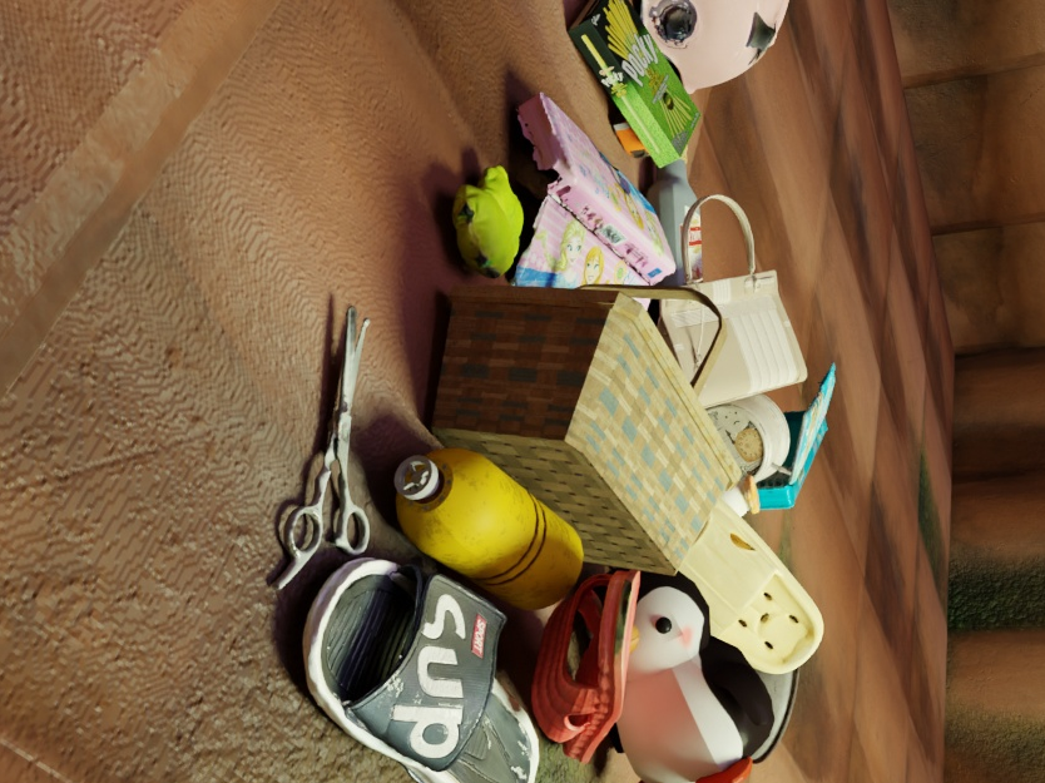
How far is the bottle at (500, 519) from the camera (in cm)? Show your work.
Opposite edges: (396, 467), (571, 589)
Physical size across the view ≈ 13.7 cm
Size in pixels = √((571 − 396)² + (589 − 467)²) = 213 px
Focal length ≈ 1150 px
Depth = focal length × physical size ÷ size in pixels = 1150 × 13.7 ÷ 213 = 74.0 cm
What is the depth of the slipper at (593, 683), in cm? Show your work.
Opposite edges: (611, 572), (581, 762)
Physical size across the view ≈ 13.5 cm
Size in pixels = √((611 − 581)² + (762 − 572)²) = 192 px
Depth = focal length × physical size ÷ size in pixels = 1150 × 13.5 ÷ 192 = 80.9 cm
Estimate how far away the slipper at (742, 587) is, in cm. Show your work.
Opposite edges: (697, 539), (805, 662)
Physical size across the view ≈ 14.8 cm
Size in pixels = √((805 − 697)² + (662 − 539)²) = 164 px
Depth = focal length × physical size ÷ size in pixels = 1150 × 14.8 ÷ 164 = 103.8 cm
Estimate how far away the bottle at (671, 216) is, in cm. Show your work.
Opposite edges: (668, 165), (682, 285)
Physical size across the view ≈ 12.1 cm
Size in pixels = √((682 − 668)² + (285 − 165)²) = 121 px
Depth = focal length × physical size ÷ size in pixels = 1150 × 12.1 ÷ 121 = 115.0 cm
